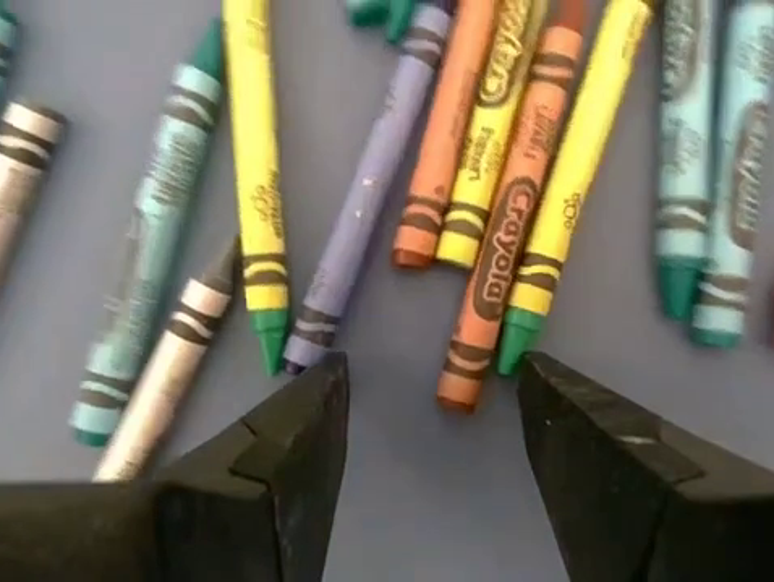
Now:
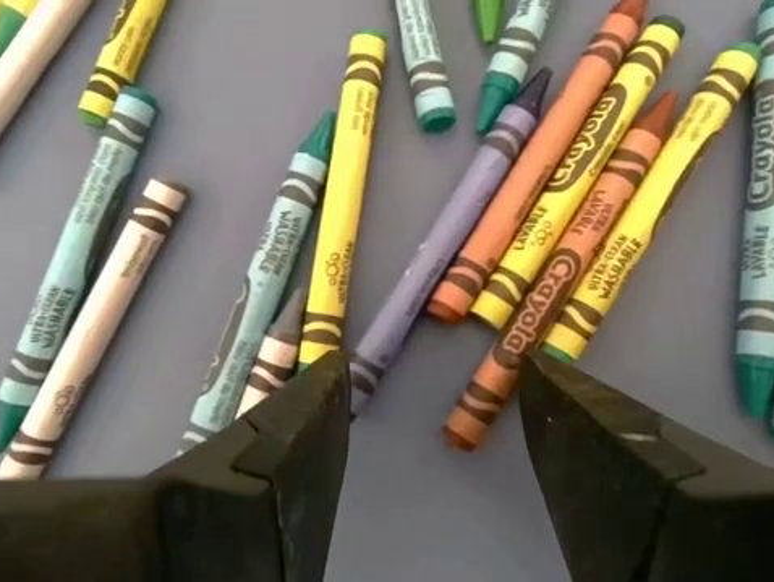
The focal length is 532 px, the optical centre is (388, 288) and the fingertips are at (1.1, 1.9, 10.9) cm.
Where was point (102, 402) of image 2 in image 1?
out of view
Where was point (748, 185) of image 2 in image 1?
[661, 74]
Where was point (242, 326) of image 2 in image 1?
[140, 264]
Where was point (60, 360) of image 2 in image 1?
out of view
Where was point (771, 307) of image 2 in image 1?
[690, 204]
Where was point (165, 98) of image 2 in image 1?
[26, 12]
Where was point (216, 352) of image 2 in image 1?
[111, 294]
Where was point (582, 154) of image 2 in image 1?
[511, 61]
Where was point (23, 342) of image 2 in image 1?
out of view
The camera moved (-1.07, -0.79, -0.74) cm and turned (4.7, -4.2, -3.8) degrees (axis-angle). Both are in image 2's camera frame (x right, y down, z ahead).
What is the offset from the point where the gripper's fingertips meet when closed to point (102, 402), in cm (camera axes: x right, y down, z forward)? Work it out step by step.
Match in image 1: out of view, so can't triangulate
Depth ≈ 12.6 cm
Right of the camera = (x − centre x) × depth ÷ focal length = (102 − 388) × 12.6 ÷ 532 = -6.8 cm
Down from the camera = (y − centre y) × depth ÷ focal length = (402 − 288) × 12.6 ÷ 532 = 2.7 cm
From the fingertips = (right, down, depth) − fingertips = (-6.8, 2.7, 12.6) − (1.1, 1.9, 10.9) = (-7.9, 0.8, 1.7) cm
Is that point where the fingertips would close? no
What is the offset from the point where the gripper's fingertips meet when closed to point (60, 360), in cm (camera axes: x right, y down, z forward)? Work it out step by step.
Match in image 1: out of view, so can't triangulate
Depth ≈ 12.0 cm
Right of the camera = (x − centre x) × depth ÷ focal length = (60 − 388) × 12.0 ÷ 532 = -7.4 cm
Down from the camera = (y − centre y) × depth ÷ focal length = (360 − 288) × 12.0 ÷ 532 = 1.6 cm
From the fingertips = (right, down, depth) − fingertips = (-7.4, 1.6, 12.0) − (1.1, 1.9, 10.9) = (-8.5, -0.3, 1.1) cm
Is that point where the fingertips would close? no
